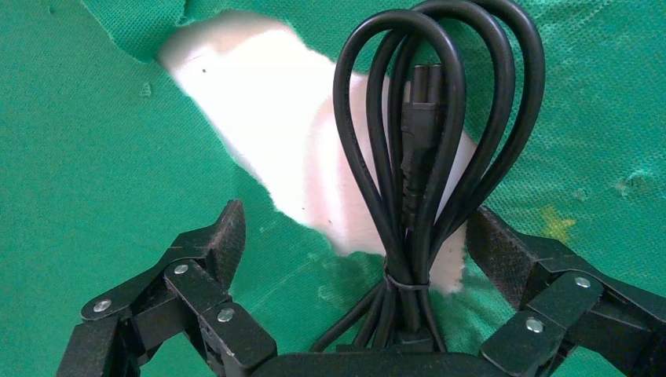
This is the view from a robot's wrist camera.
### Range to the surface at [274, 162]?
~18.1 centimeters.

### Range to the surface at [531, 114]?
~12.7 centimeters.

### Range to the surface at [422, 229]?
~13.5 centimeters.

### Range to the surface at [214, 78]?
~17.3 centimeters.

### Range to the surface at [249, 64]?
~16.7 centimeters.

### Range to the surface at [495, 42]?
~12.0 centimeters.

